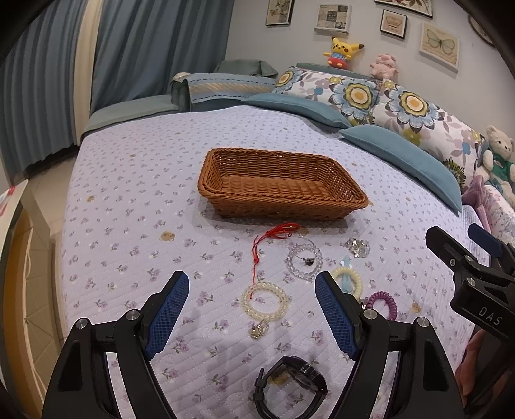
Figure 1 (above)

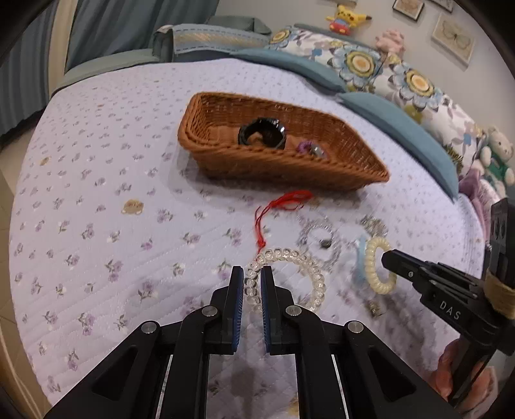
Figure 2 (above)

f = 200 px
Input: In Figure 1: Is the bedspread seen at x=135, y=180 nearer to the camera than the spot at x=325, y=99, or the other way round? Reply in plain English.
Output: The closer one is the bedspread seen at x=135, y=180.
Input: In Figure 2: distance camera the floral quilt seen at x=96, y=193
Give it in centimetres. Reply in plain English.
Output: Maybe 16.7 centimeters.
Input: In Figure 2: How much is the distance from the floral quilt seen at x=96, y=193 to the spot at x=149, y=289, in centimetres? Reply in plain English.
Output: It comes to 12.8 centimeters.
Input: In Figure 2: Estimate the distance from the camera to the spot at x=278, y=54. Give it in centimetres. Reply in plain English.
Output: 73.7 centimeters, roughly.
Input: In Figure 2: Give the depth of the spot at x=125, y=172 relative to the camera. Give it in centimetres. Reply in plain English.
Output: Maybe 19.7 centimeters.
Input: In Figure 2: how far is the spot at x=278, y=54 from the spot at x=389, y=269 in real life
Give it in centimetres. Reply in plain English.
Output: Roughly 105.6 centimeters in a straight line.
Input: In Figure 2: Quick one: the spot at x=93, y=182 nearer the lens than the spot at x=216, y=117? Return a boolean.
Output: true
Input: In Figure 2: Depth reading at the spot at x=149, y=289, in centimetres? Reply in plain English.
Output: Approximately 13.1 centimeters.
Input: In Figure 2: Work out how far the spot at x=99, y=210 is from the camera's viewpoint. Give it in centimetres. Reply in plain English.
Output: 15.7 centimeters, roughly.
